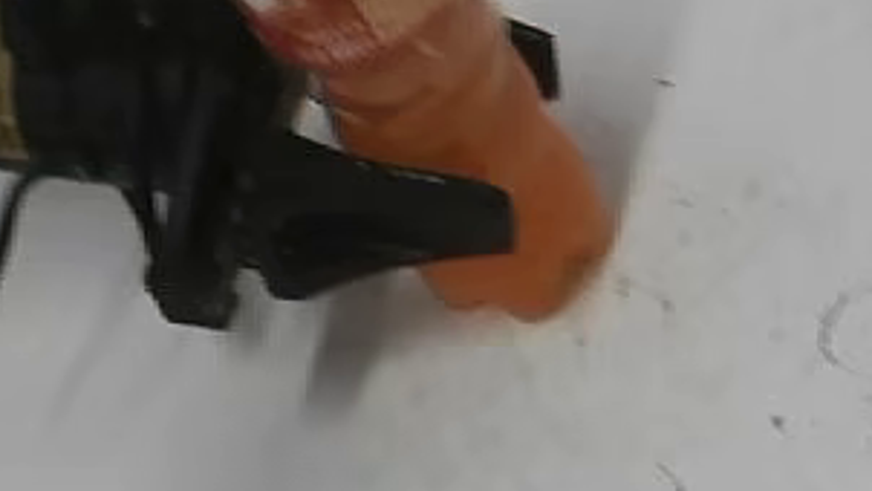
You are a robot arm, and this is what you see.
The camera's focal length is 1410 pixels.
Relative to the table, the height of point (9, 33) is 11.4 centimeters.
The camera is 33.7 centimeters above the table.
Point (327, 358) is 0.0 centimeters above the table.
